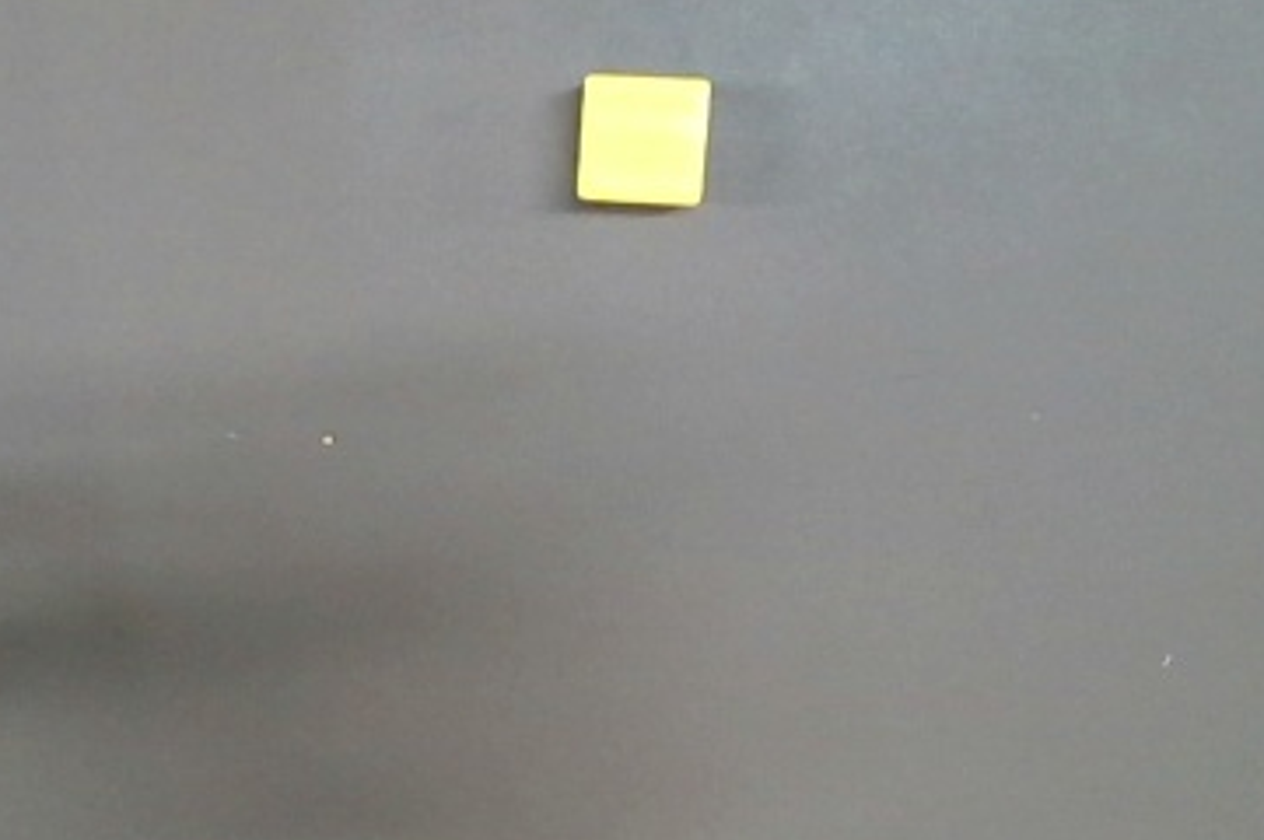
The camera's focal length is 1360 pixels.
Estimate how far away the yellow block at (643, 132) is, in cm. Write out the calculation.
Physical size ~ 4.9 cm
Edges: (640, 205), (646, 79)
Size in pixels = sqrt((646 - 640)**2 + (205 - 79)**2) = 126 px
Distance = focal length * physical size / size in pixels = 1360 * 4.9 / 126 = 52.9 cm
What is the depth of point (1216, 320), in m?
0.57
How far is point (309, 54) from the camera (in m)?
0.59
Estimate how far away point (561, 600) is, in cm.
62.7
